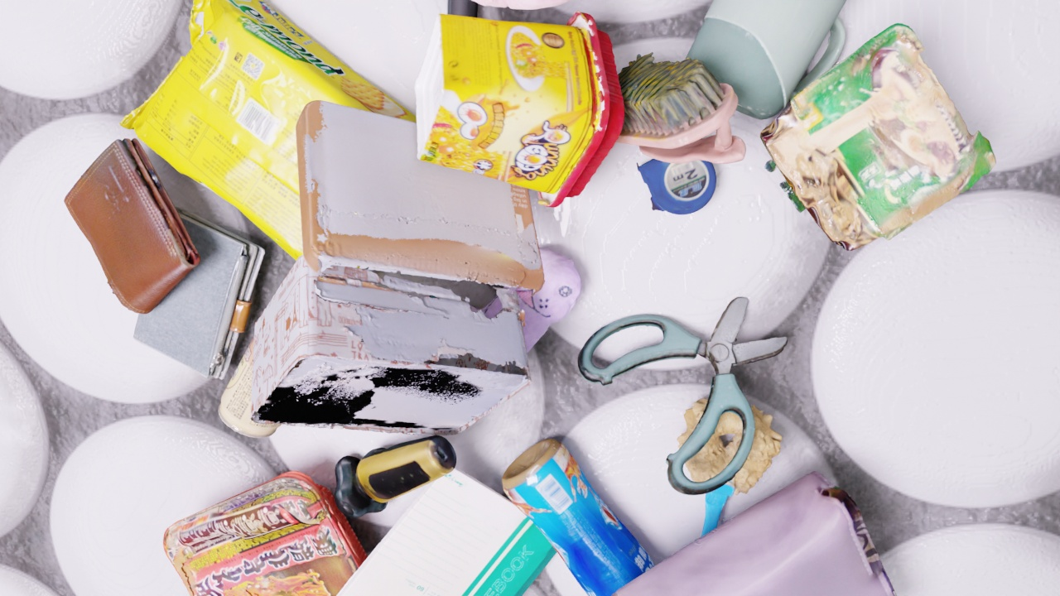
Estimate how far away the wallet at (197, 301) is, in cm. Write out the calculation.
Opposite edges: (227, 231), (175, 360)
Physical size across the line of sight ≈ 12.4 cm
Apparent size = √((227 - 175)² + (360 - 231)²) = 139 px
Focal length ≈ 760 px
Distance = focal length · physical size / apparent size = 760 · 12.4 / 139 = 67.8 cm
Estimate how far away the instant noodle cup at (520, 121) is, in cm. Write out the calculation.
Opposite edges: (417, 109), (624, 109)
Physical size across the line of sight ≈ 14.8 cm
Apparent size = 624 - 417 = 207 px
Distance = focal length · physical size / apparent size = 760 · 14.8 / 207 = 54.3 cm
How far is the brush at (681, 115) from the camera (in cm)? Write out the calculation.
Opposite edges: (617, 140), (743, 141)
Physical size across the line of sight ≈ 8.9 cm
Apparent size = √((743 - 617)² + (141 - 140)²) = 126 px
Distance = focal length · physical size / apparent size = 760 · 8.9 / 126 = 53.7 cm
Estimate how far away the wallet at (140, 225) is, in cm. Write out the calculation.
Opposite edges: (96, 159), (169, 293)
Physical size across the line of sight ≈ 12.8 cm
Apparent size = √((169 - 96)² + (293 - 159)²) = 153 px
Distance = focal length · physical size / apparent size = 760 · 12.8 / 153 = 63.6 cm
